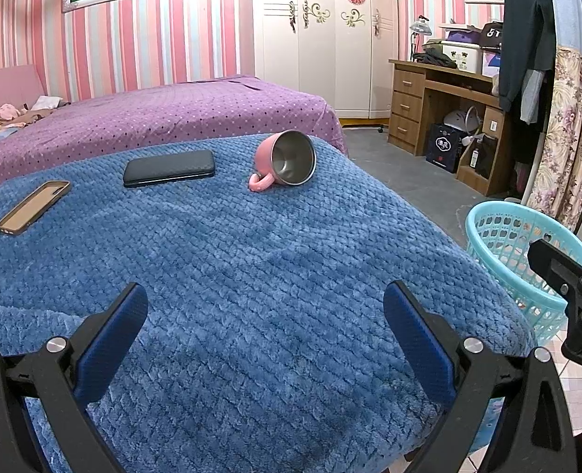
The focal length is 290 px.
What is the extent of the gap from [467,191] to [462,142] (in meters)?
0.399

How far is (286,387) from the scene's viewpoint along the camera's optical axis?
17.6 centimetres

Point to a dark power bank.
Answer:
[169, 167]

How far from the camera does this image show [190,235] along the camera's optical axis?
1.009ft

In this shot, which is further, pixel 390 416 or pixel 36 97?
pixel 36 97

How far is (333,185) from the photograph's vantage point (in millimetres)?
399

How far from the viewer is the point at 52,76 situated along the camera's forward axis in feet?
6.081

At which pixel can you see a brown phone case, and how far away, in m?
[35,207], 0.326 m

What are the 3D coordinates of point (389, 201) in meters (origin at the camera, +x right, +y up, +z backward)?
(0.137, 0.046, -0.380)

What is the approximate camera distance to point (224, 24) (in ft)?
7.524

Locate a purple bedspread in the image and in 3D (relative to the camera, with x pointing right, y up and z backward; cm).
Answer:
(152, 122), at (-52.6, 42.9, -95.0)

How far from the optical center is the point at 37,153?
0.788 metres

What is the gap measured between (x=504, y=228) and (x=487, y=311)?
268mm

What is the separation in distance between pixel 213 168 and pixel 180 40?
2742mm

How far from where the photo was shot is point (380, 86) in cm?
261.2

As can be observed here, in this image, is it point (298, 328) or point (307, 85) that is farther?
point (307, 85)

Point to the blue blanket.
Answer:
[245,281]

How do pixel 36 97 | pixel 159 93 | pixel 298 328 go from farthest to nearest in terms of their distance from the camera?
pixel 36 97
pixel 159 93
pixel 298 328

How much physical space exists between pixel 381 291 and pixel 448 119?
220.1cm

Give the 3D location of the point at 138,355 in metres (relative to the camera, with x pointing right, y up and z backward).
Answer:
(-0.109, -0.092, -0.180)

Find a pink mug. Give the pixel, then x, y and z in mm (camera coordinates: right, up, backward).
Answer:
[287, 163], at (-4, 115, -446)

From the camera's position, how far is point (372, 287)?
0.839 feet
